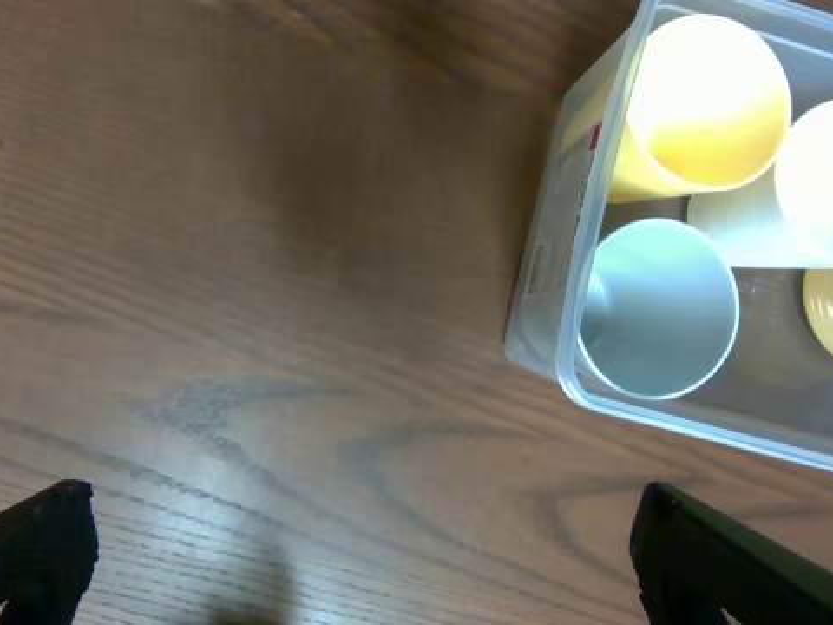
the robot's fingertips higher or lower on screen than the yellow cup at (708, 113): lower
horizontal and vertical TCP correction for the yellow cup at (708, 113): right by 17 cm and up by 4 cm
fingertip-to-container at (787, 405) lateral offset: right by 26 cm
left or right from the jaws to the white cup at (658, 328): right
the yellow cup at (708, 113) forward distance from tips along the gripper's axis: 21 cm
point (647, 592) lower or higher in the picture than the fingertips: lower
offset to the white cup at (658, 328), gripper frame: right by 15 cm, down by 6 cm and forward by 18 cm
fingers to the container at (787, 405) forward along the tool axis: 21 cm
